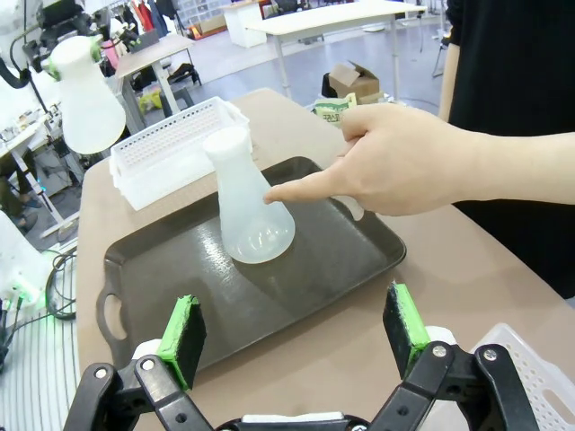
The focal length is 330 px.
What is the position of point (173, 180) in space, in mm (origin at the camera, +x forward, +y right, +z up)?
(599, -221, 81)

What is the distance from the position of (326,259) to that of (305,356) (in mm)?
136

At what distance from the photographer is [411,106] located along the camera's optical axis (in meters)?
2.445

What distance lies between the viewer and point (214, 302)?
0.412m

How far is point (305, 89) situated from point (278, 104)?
8.004 ft

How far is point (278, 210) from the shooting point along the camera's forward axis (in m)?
0.413

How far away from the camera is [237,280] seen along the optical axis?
1.414ft

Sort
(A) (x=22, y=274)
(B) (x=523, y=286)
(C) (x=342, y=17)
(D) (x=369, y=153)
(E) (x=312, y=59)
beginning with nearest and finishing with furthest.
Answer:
(D) (x=369, y=153)
(B) (x=523, y=286)
(A) (x=22, y=274)
(C) (x=342, y=17)
(E) (x=312, y=59)

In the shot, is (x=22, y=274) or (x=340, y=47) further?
(x=340, y=47)

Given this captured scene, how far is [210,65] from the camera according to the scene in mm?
4409

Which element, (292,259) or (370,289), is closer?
(370,289)

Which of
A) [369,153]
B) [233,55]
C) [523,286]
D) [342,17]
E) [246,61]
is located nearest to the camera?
[369,153]

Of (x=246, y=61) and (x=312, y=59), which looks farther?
(x=246, y=61)

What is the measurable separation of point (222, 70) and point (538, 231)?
14.468 feet

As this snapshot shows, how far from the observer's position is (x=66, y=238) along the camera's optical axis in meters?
2.094

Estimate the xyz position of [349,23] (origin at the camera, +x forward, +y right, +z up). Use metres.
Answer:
(1.654, 0.354, 1.170)

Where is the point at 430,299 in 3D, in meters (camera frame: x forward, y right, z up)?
(0.357, 0.169, -0.091)

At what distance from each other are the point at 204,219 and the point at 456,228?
0.394 metres

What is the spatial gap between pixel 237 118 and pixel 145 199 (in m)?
0.250

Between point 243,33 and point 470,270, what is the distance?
207.27 inches

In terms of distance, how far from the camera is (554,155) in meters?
0.195

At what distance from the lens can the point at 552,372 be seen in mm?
192

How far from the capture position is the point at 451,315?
0.335 meters
